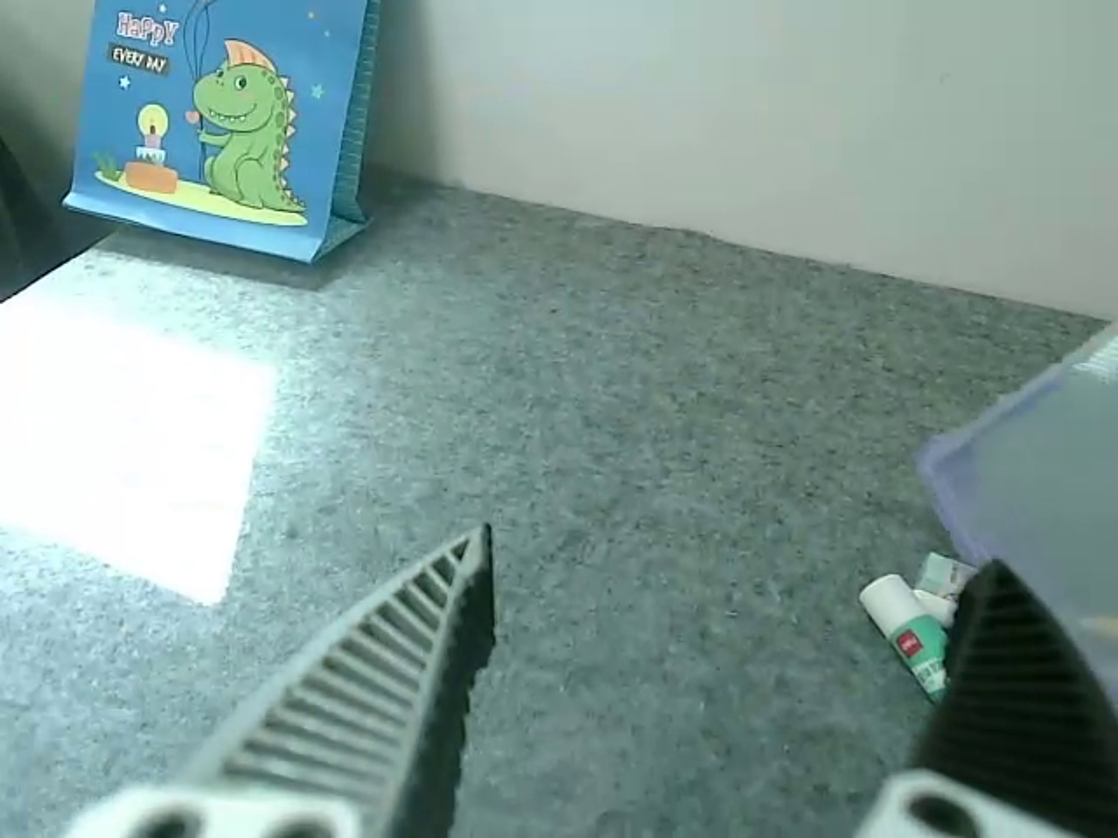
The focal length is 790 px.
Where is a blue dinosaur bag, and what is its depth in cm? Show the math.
Position in the image: (227, 105)
Edge pixels: (81, 115), (365, 132)
Span in the image = sqrt((365 - 81)^2 + (132 - 115)^2) = 285 px
Physical span: about 19.4 cm
Distance from the camera = focal length * physical span / span in the image = 790 * 19.4 / 285 = 53.8 cm
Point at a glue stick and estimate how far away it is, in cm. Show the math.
Position in the image: (891, 603)
Edge pixels: (895, 648), (933, 620)
Span in the image = sqrt((933 - 895)^2 + (648 - 620)^2) = 47 px
Physical span: about 1.8 cm
Distance from the camera = focal length * physical span / span in the image = 790 * 1.8 / 47 = 30.3 cm
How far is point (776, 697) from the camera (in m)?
0.307
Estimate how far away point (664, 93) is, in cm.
50.6
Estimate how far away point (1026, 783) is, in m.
0.078
